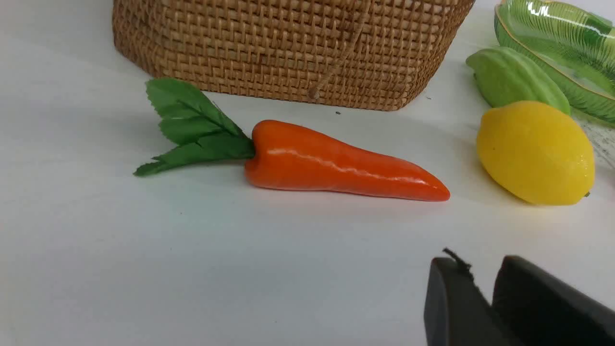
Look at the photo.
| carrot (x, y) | (337, 163) |
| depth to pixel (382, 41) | 0.301 m |
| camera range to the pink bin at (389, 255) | pink bin not visible |
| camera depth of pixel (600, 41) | 0.535 m |
